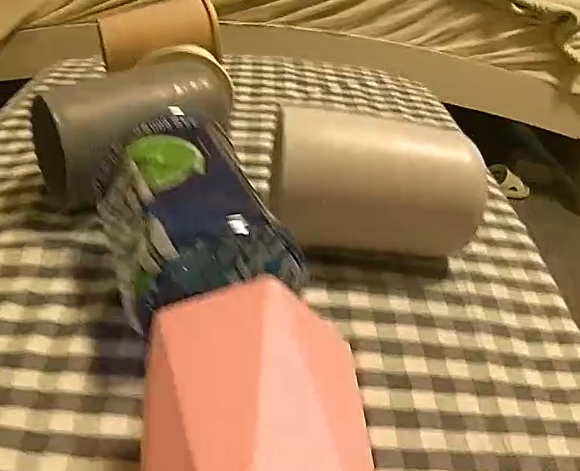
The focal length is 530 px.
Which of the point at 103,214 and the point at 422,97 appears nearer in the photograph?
the point at 103,214

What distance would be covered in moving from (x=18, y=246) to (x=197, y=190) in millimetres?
124

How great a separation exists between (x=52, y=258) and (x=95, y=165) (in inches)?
2.00

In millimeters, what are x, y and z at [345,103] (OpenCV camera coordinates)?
(48, -118, 451)

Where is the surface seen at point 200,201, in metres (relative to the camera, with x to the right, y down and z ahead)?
(-0.031, -0.012, 0.184)

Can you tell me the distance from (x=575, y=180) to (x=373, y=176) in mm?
1598

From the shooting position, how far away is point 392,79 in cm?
53.4

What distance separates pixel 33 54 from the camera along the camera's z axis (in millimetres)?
1188

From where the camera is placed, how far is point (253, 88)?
1.491ft

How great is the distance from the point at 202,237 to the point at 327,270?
4.00 inches

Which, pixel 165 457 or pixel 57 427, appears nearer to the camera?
pixel 165 457

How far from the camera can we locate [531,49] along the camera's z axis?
1.226 m

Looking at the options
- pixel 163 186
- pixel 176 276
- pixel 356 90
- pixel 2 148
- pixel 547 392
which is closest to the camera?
pixel 176 276

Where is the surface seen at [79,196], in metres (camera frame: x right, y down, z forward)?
(-0.107, -0.025, 0.259)

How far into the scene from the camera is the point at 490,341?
235 millimetres

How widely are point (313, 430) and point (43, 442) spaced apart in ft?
0.386

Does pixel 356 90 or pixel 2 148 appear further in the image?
pixel 356 90

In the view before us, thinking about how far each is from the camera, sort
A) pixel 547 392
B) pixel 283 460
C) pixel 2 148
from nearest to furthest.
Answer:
pixel 283 460
pixel 547 392
pixel 2 148

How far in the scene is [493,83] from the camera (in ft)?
4.169

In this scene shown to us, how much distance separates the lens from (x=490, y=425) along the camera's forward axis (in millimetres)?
195

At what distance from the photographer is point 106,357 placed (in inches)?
7.82

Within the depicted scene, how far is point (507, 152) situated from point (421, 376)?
1585mm

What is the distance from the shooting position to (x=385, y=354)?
220mm
